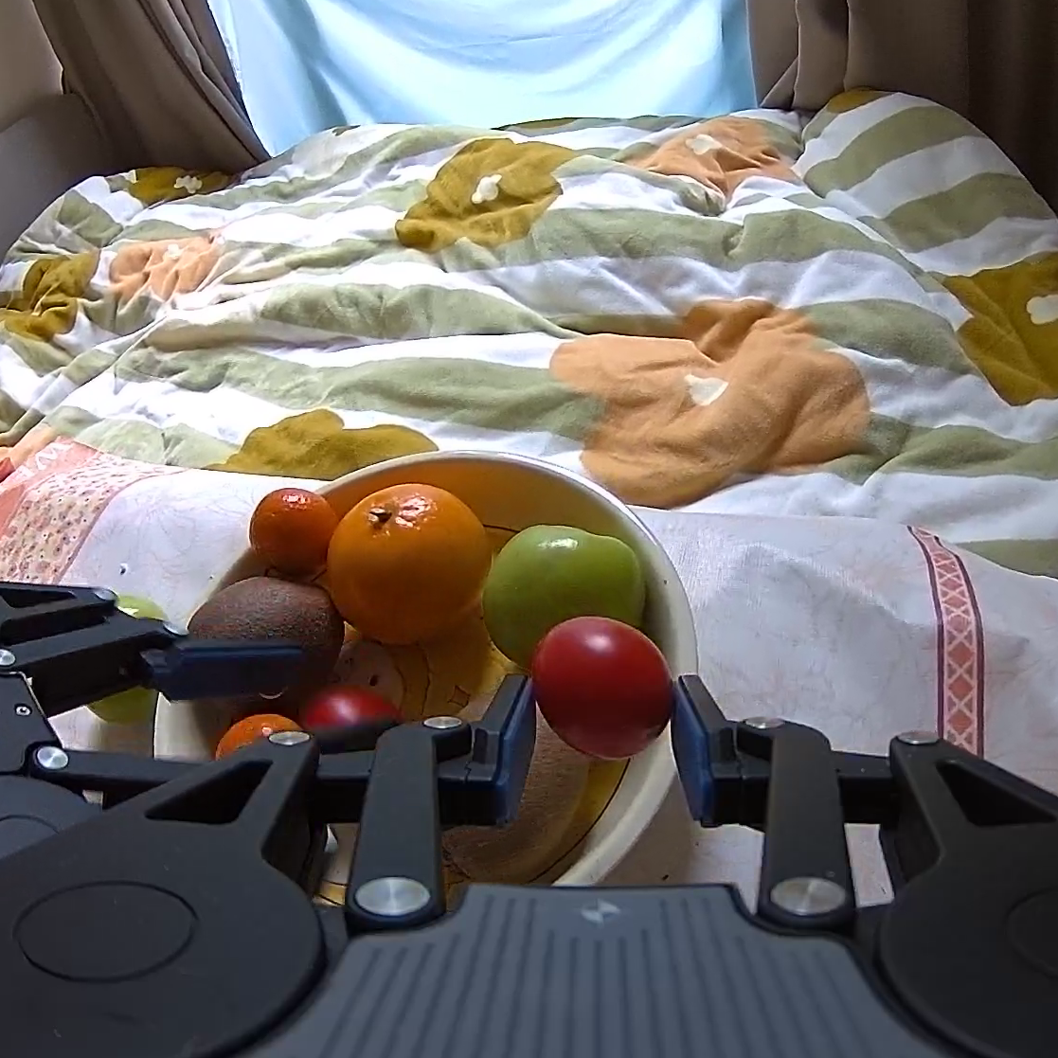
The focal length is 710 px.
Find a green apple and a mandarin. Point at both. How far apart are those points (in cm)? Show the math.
Green apple: pixel (552, 572), depth ≈ 22.3 cm
Mandarin: pixel (410, 555), depth ≈ 23.8 cm
Offset across the image ≈ 5.0 cm
Depth offset = 23.8 − 22.3 = 1.5 cm
Straight-line distance = √(offset across the image² + depth offset²) = √(5.0² + 1.5²) = 5.2 cm
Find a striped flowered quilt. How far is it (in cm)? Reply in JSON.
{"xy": [836, 312], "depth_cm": 61.8}
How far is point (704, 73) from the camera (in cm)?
116.7
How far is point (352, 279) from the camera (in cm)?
81.4
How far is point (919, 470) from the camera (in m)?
0.521
